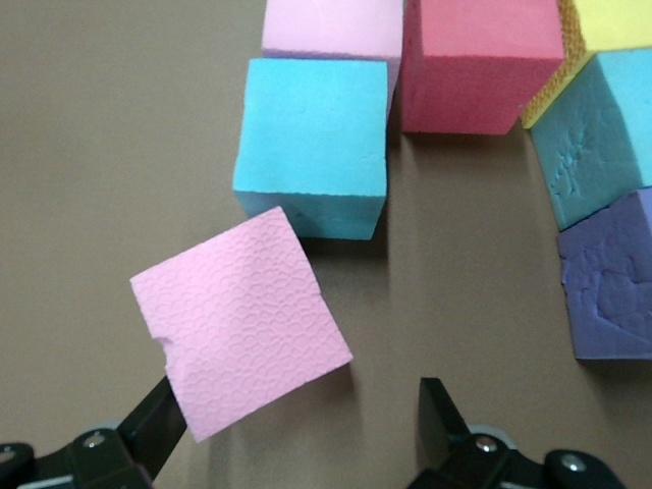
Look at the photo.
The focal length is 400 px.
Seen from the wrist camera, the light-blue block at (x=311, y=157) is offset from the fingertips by 4 millimeters to the right.
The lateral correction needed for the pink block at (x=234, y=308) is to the left.
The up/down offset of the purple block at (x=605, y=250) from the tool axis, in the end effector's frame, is 61 millimeters up.
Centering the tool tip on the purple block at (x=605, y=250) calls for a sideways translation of 127 millimeters to the right.
